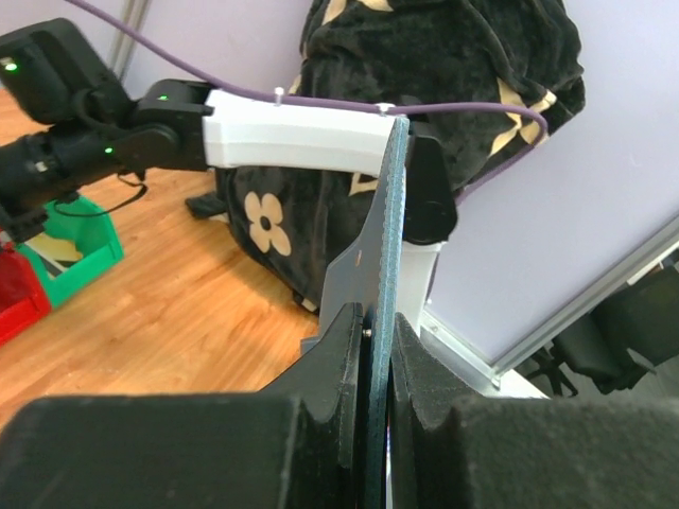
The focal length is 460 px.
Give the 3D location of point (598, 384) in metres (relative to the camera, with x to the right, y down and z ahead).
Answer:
(1.330, 0.667, 2.220)

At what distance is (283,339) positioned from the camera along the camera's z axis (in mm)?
717

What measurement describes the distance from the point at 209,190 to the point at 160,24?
348 millimetres

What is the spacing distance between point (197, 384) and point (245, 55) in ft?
2.013

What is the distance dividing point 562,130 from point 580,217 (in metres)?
0.160

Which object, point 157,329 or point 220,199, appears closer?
point 157,329

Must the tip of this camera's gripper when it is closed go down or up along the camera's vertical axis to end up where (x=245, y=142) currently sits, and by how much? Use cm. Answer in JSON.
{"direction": "up", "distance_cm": 11.7}

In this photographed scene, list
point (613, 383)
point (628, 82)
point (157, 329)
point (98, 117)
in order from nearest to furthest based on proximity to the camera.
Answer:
point (98, 117)
point (157, 329)
point (628, 82)
point (613, 383)

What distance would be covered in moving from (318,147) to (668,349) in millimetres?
2415

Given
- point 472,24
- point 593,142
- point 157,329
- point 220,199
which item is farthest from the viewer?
point 220,199

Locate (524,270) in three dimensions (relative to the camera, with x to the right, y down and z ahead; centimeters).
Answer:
(36.0, 3.2, 86.2)

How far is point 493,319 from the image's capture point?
0.930 m

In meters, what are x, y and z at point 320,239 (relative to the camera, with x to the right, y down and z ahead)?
(-0.026, -0.023, 0.696)

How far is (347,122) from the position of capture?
407 millimetres

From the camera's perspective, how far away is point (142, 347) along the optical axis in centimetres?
58.9

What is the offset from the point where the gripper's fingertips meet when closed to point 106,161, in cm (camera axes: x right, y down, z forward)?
(-21.3, -10.0, 26.5)

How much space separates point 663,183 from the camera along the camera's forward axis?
71.1cm

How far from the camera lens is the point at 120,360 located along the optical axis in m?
0.562

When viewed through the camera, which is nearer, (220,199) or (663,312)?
(220,199)

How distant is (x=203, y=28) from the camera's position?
0.894 meters

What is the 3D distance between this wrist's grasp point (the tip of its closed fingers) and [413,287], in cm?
38.2

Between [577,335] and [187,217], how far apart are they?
221.0cm

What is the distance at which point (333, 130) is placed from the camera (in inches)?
16.04

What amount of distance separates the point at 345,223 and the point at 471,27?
31.2 cm

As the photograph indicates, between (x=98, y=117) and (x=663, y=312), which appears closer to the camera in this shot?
(x=98, y=117)

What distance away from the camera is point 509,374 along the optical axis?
98.1cm

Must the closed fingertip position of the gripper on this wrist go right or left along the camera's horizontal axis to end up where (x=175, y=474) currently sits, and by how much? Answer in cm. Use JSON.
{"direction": "left", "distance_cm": 2.4}
